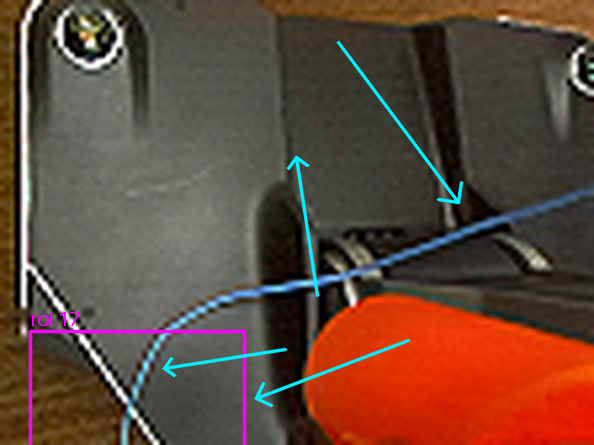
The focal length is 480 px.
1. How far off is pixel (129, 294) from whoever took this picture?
About 378 millimeters
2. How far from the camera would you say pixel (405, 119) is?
About 546 millimeters
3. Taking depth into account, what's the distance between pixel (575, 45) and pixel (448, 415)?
About 618 millimeters
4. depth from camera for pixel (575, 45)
About 595 millimeters
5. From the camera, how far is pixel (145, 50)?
About 421 millimeters
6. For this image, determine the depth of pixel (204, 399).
About 379 millimeters
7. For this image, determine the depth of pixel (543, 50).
About 582 millimeters
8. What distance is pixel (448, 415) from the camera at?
About 102 millimeters
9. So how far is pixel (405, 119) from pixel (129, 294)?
About 348 millimeters
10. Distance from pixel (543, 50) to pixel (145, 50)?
About 441 millimeters
